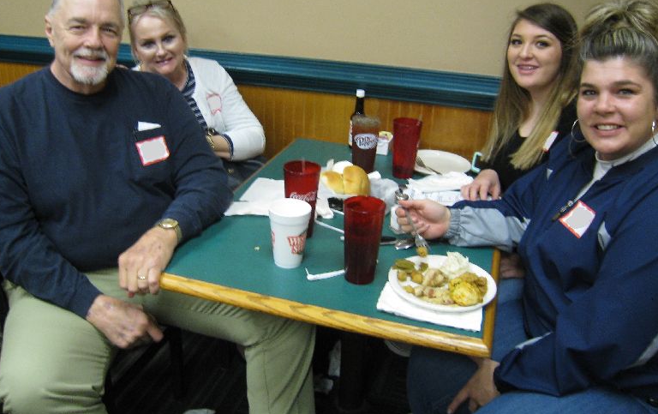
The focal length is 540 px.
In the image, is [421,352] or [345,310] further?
[421,352]

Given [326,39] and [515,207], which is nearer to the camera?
[515,207]

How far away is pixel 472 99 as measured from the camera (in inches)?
94.1

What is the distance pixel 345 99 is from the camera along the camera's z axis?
259 centimetres

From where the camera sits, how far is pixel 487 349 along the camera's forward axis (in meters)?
1.01

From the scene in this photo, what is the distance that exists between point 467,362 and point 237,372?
109 cm

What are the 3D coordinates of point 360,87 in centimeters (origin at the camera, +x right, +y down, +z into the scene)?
(15, -56, 252)

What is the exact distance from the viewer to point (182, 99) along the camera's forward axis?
1.80 meters

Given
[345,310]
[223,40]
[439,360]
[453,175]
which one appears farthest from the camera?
[223,40]

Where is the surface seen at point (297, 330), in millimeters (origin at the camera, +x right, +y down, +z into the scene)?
(-88, 351, 1527)

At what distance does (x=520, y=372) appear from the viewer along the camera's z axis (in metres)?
1.18

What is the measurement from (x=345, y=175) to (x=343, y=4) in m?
1.23

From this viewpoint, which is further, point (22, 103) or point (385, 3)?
point (385, 3)

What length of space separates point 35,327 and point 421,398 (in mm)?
1040

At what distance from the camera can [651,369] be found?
110cm

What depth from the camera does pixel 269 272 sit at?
1.23m

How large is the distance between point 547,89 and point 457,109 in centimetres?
60

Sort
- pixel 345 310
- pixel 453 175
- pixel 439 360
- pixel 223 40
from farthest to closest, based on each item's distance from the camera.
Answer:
pixel 223 40 > pixel 453 175 > pixel 439 360 > pixel 345 310

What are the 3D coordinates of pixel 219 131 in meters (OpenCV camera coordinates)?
(-0.47, -0.33, 2.34)

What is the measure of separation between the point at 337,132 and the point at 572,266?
1.64 m

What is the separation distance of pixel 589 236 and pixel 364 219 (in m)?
0.50

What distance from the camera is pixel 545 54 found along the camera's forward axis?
1.80m

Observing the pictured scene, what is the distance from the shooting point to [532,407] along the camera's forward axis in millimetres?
1133
